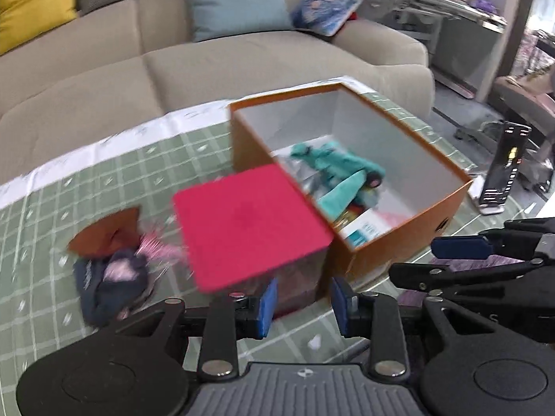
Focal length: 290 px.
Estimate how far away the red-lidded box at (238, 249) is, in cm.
24.3
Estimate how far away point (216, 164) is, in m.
0.471
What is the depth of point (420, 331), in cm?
8.5
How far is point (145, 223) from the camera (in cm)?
37.5
